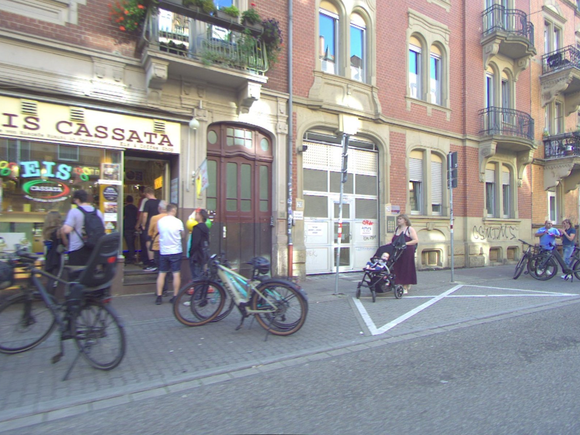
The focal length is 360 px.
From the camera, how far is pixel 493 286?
841 centimetres

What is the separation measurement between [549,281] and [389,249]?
5247 mm

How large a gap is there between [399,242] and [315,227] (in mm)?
2816

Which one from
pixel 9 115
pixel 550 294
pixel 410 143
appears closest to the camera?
pixel 9 115

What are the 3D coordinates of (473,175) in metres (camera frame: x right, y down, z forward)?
(6.65, -1.45, 13.33)

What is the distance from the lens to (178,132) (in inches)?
293

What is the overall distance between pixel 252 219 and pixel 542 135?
1405cm

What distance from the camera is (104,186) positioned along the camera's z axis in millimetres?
6659

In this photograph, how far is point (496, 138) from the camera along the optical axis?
1309cm

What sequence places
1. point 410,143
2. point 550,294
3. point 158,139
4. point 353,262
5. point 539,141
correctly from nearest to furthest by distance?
point 158,139
point 550,294
point 353,262
point 410,143
point 539,141

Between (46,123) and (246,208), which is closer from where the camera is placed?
(46,123)

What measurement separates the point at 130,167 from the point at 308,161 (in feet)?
20.3

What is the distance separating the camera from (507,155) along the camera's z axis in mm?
14675

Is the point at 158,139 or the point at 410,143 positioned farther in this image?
the point at 410,143

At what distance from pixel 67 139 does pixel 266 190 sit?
173 inches

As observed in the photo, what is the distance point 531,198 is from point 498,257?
12.2 feet

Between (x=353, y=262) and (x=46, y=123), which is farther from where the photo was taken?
(x=353, y=262)

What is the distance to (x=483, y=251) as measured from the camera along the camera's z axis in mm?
13347

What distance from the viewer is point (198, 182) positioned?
7343 mm

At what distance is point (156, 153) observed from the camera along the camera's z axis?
764 centimetres

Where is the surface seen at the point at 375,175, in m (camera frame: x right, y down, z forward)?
(2.58, -1.22, 11.02)

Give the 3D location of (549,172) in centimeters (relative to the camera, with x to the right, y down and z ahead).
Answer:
(1100, -183, 1582)

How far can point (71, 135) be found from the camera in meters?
6.32
